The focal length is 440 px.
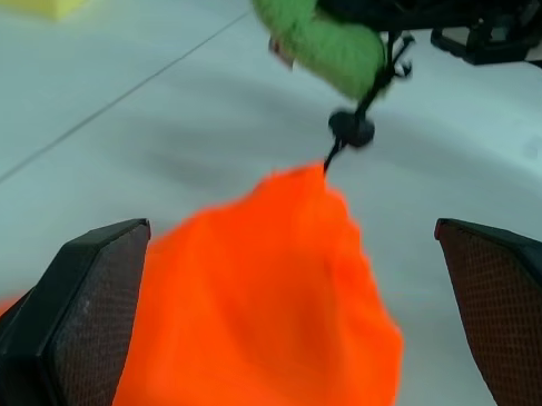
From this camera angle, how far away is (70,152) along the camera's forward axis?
0.274m

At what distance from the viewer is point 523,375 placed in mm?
72

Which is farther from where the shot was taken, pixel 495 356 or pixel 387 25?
pixel 387 25

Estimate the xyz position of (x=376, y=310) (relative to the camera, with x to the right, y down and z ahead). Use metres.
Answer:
(0.049, 0.050, 0.206)

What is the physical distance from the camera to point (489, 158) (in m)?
0.421

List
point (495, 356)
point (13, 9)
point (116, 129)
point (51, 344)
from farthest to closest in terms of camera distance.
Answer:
point (13, 9) → point (116, 129) → point (495, 356) → point (51, 344)

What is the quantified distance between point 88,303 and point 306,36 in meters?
0.134

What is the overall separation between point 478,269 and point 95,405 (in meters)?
0.074

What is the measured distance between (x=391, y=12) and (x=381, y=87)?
1.21 inches

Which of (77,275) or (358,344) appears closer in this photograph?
(77,275)

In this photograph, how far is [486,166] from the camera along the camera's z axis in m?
0.407

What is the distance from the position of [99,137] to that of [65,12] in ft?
0.629

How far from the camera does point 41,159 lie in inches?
10.35

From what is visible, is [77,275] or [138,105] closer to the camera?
[77,275]

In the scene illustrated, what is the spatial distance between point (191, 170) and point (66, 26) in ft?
0.728

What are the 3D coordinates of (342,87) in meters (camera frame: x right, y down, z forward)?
(0.029, -0.047, 0.181)

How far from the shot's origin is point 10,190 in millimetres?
240

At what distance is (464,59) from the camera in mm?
213

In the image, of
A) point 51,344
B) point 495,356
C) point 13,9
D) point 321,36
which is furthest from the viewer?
point 13,9

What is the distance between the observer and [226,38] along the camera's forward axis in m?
0.454

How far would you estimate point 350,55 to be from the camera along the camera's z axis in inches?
6.78

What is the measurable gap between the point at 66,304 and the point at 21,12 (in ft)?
1.397

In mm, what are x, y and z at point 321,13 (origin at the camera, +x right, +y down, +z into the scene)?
(20, -75, 173)
